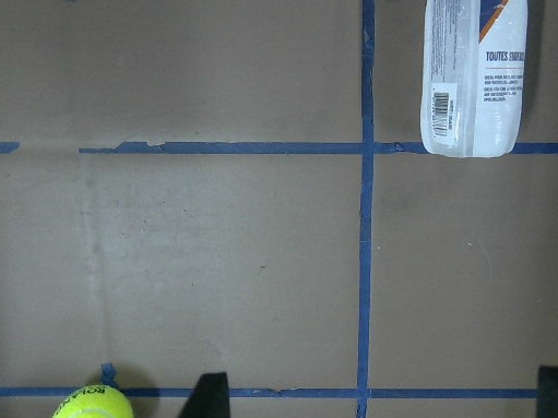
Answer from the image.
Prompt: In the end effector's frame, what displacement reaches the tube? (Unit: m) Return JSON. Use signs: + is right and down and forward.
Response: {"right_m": 0.080, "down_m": -0.146, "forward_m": 0.203}

